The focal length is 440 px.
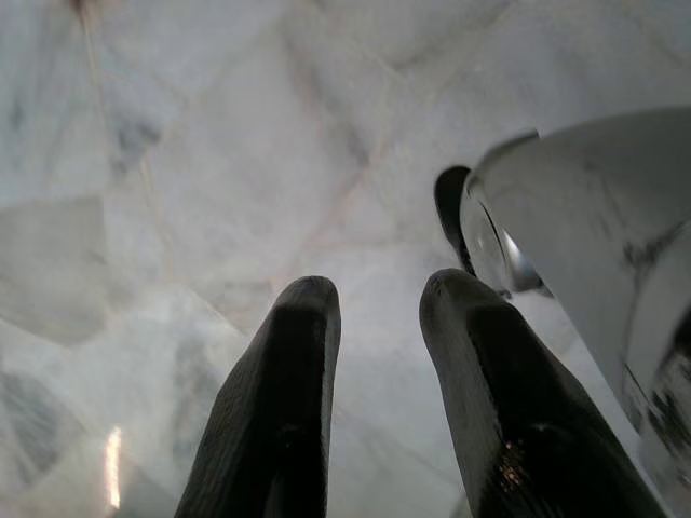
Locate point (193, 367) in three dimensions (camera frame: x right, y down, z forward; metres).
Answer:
(-0.266, 0.186, 0.745)

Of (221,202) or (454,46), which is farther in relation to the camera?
(221,202)

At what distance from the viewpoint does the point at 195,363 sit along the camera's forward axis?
74.3 centimetres

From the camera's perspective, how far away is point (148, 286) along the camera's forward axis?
29.14 inches

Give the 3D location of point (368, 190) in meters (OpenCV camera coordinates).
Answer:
(0.028, -0.101, 0.650)

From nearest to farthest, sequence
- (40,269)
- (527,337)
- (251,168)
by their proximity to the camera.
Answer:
(527,337) → (251,168) → (40,269)

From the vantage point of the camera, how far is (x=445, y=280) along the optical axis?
0.09 m

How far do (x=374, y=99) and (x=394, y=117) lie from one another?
39 mm

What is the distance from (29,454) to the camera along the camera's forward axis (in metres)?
0.85

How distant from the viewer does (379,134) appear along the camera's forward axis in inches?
25.08

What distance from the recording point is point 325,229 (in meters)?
0.67

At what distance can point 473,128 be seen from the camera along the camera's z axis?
613 millimetres

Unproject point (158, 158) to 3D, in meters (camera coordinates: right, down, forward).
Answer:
(-0.310, -0.162, 0.705)

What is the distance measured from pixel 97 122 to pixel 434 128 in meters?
0.55

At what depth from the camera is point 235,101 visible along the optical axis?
0.67 meters

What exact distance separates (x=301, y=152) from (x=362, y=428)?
44.7 cm

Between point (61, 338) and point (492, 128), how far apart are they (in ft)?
2.71

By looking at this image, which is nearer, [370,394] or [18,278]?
[370,394]

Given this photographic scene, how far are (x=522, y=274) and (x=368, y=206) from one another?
0.43 metres

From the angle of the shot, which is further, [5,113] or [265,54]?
[5,113]

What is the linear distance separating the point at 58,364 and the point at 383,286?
0.63m

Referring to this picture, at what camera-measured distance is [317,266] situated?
680mm

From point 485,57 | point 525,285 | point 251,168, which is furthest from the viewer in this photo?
point 251,168
